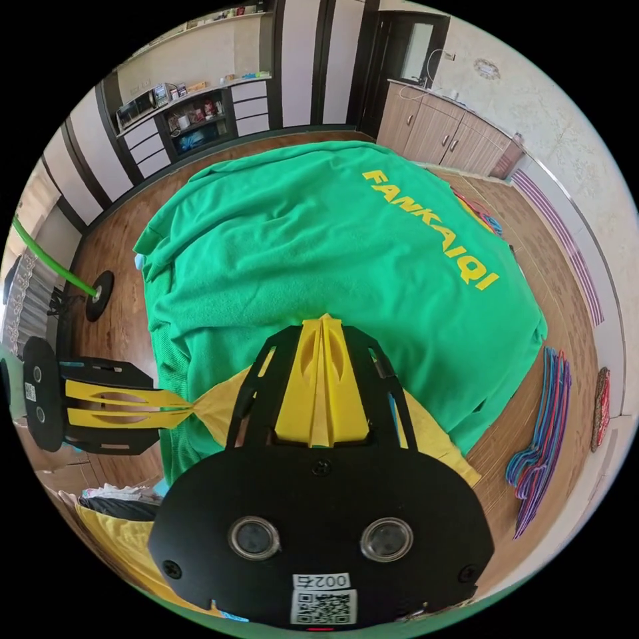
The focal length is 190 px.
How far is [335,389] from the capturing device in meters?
0.07

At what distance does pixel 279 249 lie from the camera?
0.19 metres

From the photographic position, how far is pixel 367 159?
0.29m

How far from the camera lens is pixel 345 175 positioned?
0.27 meters

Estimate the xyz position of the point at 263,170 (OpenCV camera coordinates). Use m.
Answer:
(-0.102, -0.269, 0.255)

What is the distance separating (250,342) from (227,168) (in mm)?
322

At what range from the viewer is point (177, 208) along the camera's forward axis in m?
0.23

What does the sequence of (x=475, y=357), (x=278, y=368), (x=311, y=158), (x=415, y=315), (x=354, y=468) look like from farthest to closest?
(x=311, y=158) > (x=415, y=315) > (x=475, y=357) > (x=278, y=368) > (x=354, y=468)

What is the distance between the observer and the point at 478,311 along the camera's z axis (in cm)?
17.8

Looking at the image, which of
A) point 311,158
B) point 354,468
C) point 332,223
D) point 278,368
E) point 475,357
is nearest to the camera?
point 354,468

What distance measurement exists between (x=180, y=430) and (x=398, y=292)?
12.10 inches

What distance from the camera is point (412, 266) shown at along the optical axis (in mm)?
212

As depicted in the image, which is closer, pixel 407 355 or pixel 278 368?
pixel 278 368

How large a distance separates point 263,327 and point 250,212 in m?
0.17

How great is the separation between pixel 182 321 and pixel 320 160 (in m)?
0.34

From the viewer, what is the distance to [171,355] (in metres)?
0.19

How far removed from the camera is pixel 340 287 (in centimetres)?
20.5

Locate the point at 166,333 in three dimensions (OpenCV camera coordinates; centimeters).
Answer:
(-20.5, 1.4, 19.4)

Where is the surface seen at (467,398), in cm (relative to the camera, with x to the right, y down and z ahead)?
(14.2, 7.3, 13.9)

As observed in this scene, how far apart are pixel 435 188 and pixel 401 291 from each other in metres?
0.29

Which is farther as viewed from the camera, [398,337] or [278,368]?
[398,337]

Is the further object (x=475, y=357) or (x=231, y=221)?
(x=231, y=221)

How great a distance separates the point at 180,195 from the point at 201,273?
21.4cm
